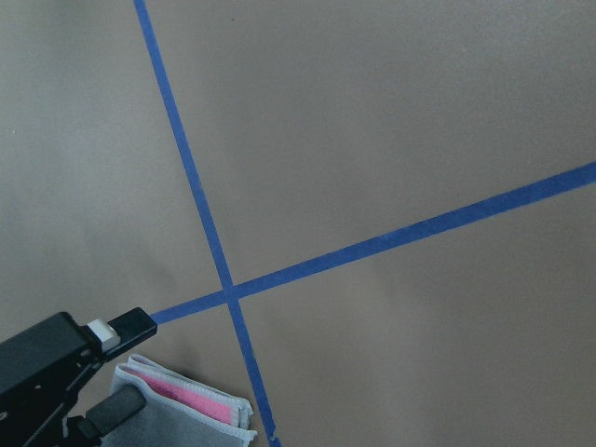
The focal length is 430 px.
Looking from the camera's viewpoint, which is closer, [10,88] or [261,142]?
[261,142]

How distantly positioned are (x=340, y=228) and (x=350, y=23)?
5.17 inches

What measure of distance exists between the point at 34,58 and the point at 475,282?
42.8 cm

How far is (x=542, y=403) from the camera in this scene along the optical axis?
0.772ft

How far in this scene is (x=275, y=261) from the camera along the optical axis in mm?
302

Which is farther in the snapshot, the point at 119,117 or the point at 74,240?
the point at 74,240

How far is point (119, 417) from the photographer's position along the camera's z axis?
1.084 feet

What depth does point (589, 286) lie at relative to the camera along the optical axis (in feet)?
0.736

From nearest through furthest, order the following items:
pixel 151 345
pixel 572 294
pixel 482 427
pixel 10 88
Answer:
1. pixel 572 294
2. pixel 482 427
3. pixel 151 345
4. pixel 10 88

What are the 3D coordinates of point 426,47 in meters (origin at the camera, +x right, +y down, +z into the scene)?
(0.077, -0.104, 0.255)

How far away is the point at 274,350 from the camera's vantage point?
30.4 centimetres

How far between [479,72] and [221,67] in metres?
0.178

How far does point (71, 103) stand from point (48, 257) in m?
0.145

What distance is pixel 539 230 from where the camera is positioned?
233 mm

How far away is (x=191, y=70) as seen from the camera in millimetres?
328

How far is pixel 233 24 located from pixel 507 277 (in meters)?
0.250

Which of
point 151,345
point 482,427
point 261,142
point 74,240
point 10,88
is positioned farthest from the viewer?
point 10,88

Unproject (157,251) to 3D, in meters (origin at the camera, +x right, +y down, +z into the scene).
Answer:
(-0.113, 0.024, 0.347)

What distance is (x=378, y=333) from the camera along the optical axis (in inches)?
10.69

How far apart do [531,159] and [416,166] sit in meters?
0.061

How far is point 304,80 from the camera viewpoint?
0.289 m

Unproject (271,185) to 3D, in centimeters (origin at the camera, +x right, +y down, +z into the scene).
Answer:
(-1.9, -2.5, 30.2)

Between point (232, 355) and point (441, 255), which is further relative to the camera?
point (232, 355)
